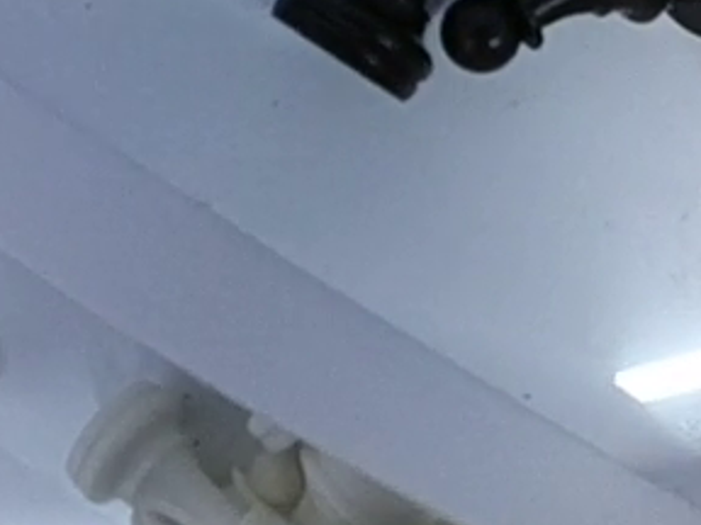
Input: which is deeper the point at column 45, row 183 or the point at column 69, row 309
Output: the point at column 69, row 309
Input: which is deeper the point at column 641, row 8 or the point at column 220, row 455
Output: the point at column 220, row 455
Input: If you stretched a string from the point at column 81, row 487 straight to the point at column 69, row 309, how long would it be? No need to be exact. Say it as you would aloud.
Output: two centimetres
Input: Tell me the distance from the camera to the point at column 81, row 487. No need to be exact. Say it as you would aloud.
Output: ten centimetres
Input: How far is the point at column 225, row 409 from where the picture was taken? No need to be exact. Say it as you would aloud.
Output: eleven centimetres
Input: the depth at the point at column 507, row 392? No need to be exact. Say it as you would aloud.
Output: eleven centimetres
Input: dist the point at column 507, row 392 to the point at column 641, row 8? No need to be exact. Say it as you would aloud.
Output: five centimetres
